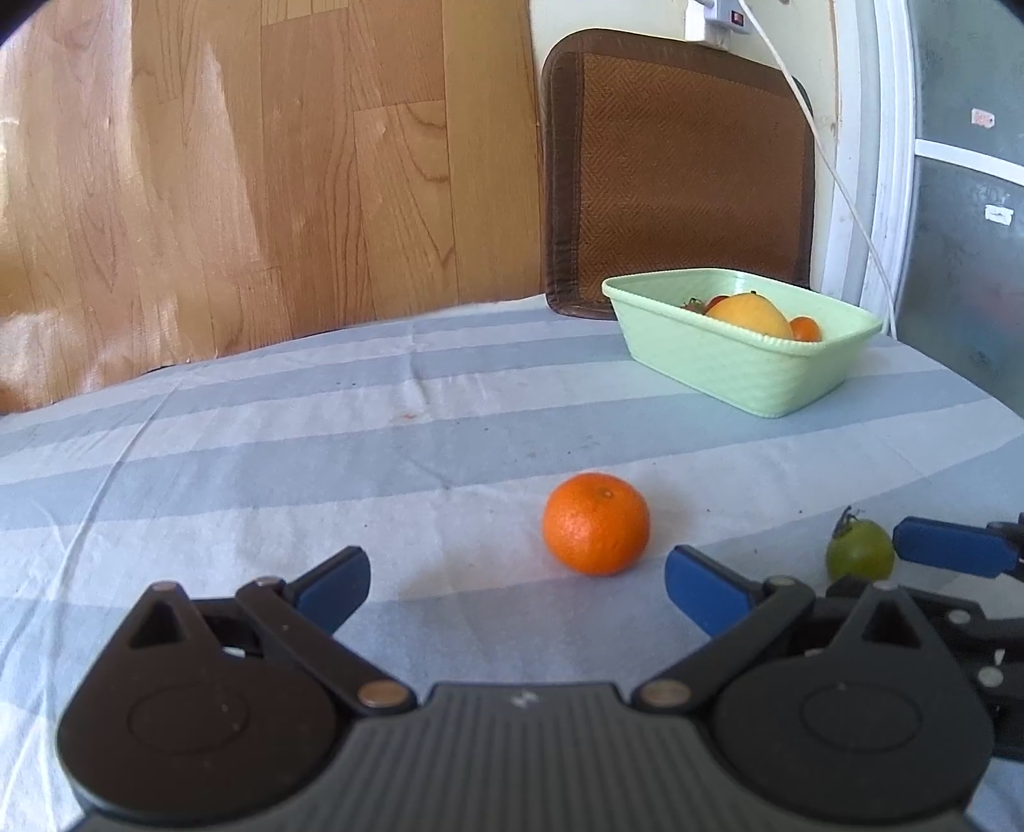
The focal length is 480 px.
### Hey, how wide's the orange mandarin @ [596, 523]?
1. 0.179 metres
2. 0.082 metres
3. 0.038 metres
3

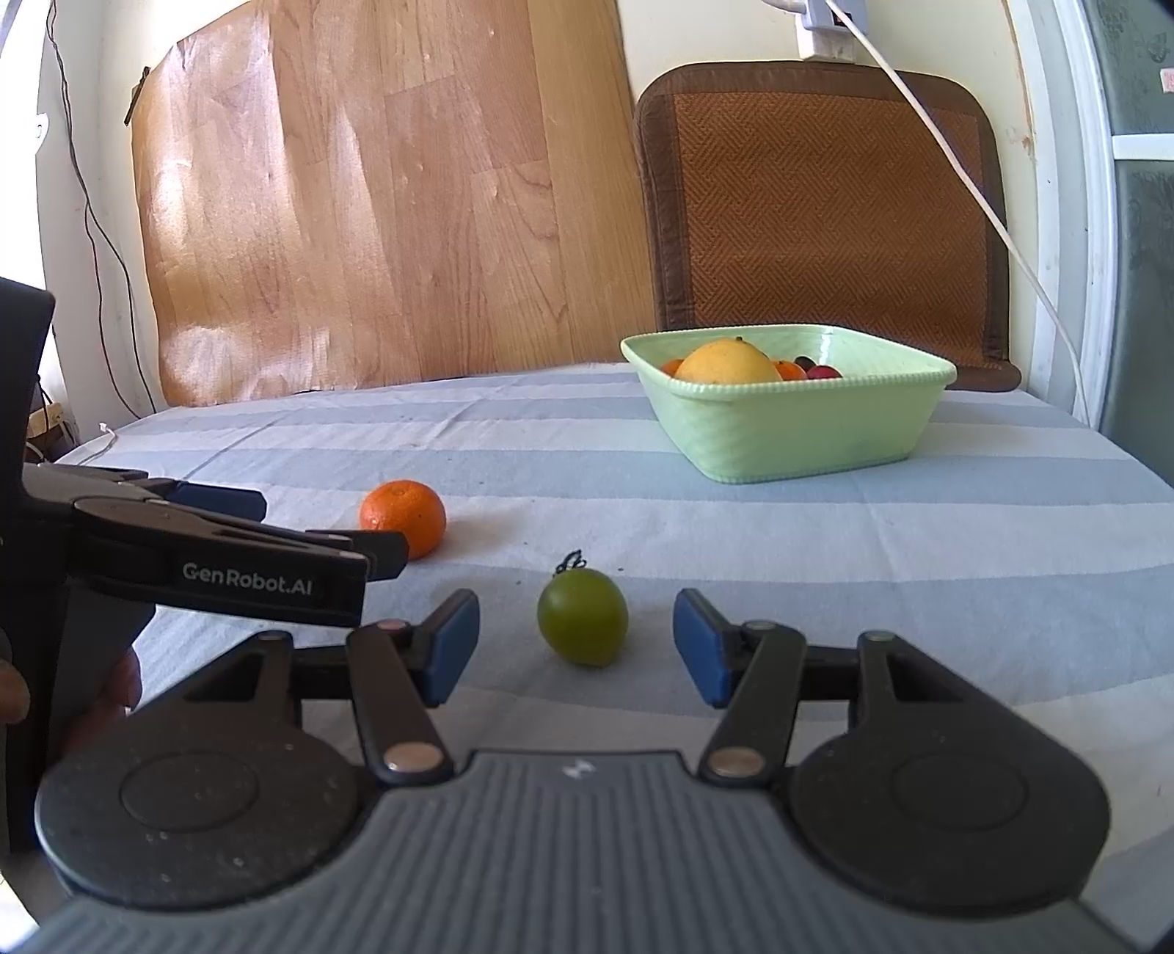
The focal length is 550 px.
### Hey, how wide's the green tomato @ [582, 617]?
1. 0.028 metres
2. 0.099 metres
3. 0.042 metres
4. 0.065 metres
1

